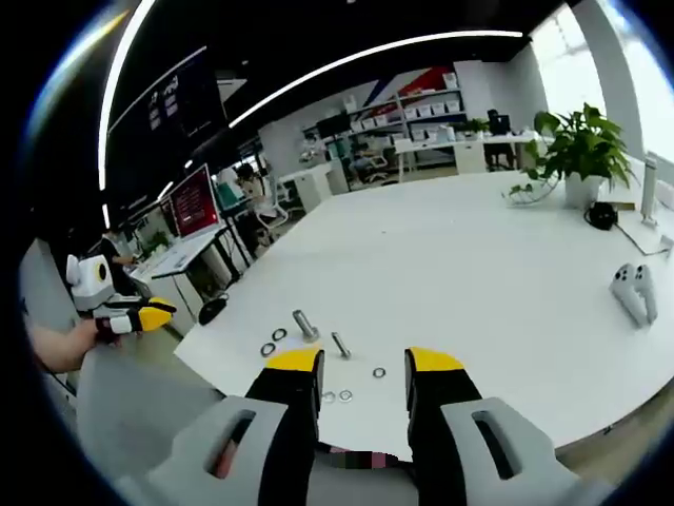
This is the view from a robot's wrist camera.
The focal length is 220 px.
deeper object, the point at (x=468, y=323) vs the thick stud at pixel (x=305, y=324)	the thick stud at pixel (x=305, y=324)
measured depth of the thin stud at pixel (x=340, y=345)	319 mm
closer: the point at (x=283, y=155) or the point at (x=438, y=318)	the point at (x=438, y=318)
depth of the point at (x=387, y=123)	4706 mm
